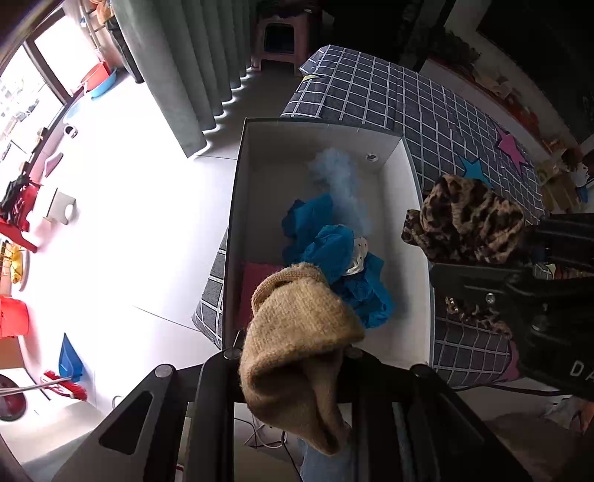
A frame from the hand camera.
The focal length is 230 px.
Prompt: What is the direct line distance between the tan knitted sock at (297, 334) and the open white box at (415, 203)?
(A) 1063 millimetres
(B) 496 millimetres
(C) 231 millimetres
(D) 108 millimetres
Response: (C)

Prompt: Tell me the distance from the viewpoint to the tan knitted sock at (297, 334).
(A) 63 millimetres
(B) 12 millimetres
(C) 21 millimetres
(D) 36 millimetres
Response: (A)

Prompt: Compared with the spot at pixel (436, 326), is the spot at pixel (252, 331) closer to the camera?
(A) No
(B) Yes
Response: (B)

